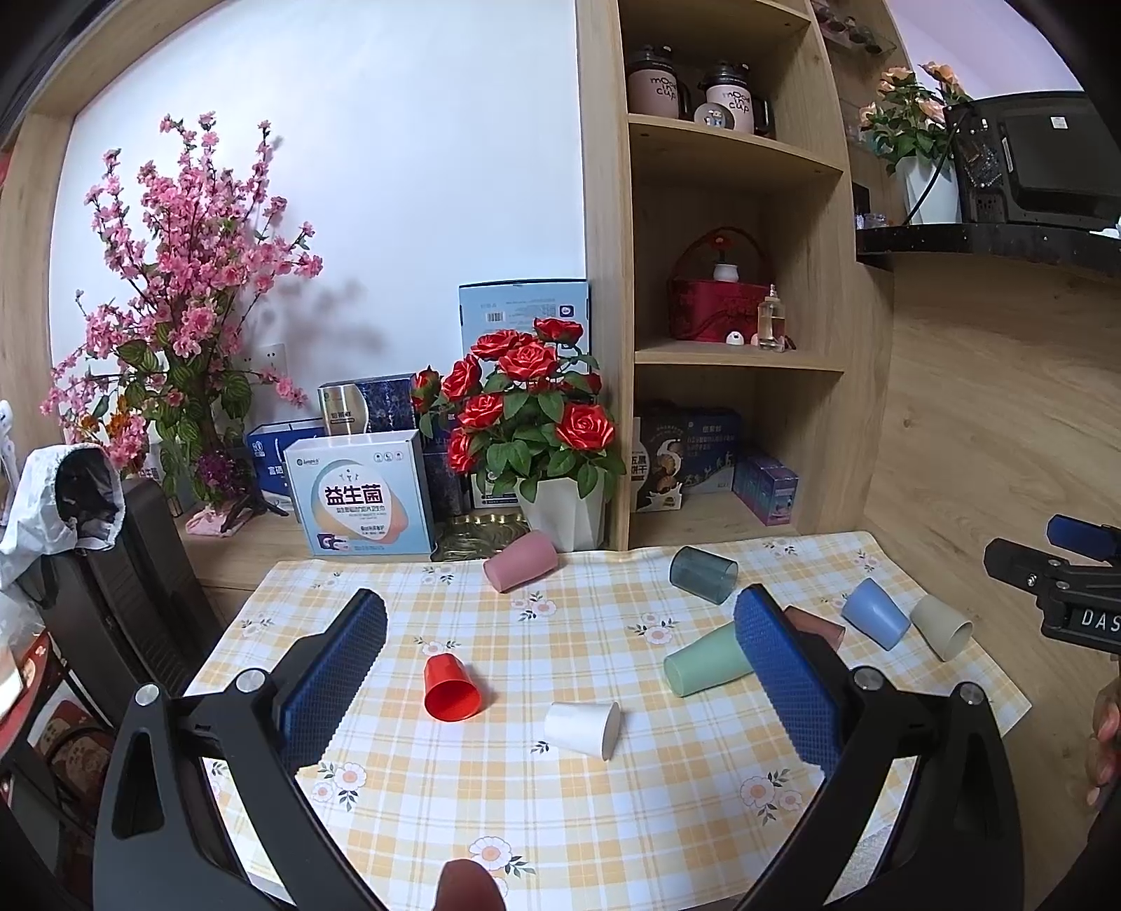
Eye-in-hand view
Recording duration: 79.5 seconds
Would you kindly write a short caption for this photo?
A gripper reaches over a table scattered with colourful tumblers.
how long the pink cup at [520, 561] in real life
0.118m
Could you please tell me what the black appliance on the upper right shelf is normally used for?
Heating food
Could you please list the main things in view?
There are several cups, a checked tablecloth, artificial flowers, boxes, wooden shelves, jars and a black gripper.
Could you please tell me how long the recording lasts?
79.5 seconds
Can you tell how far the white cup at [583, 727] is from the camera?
0.365m
